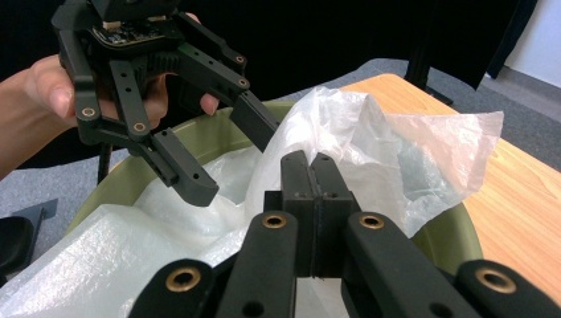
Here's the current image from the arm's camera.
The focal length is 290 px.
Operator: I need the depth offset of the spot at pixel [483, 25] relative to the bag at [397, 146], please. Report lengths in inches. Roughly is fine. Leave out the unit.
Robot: 39
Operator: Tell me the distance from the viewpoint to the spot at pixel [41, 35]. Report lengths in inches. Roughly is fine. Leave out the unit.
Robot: 35
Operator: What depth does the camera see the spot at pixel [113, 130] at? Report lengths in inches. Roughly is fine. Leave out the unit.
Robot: 6
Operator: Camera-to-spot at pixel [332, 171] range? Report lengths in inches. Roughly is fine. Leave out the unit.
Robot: 4
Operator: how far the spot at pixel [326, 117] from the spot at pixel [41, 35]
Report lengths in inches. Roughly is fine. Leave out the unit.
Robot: 44
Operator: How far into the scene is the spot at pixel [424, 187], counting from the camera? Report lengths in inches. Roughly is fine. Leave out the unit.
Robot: 6
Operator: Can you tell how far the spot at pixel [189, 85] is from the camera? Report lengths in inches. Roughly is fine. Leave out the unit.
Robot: 8
